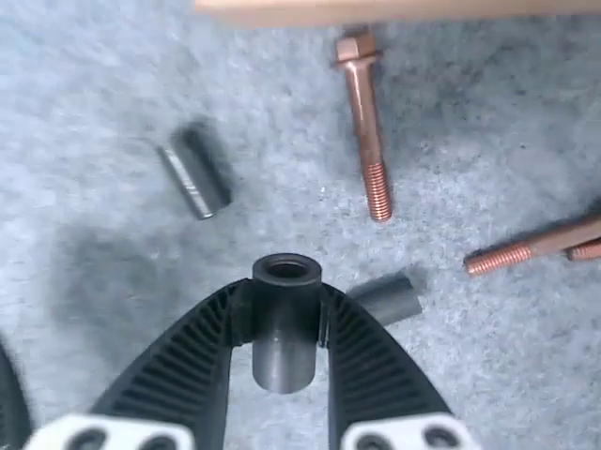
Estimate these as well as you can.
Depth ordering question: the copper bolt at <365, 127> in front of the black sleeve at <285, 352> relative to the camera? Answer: No.
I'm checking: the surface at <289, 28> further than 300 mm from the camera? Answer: No.
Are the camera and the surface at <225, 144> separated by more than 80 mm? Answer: Yes.
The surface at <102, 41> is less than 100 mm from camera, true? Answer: No.
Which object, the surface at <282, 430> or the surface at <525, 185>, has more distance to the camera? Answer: The surface at <282, 430>.
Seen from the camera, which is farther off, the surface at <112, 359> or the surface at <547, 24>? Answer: The surface at <112, 359>.
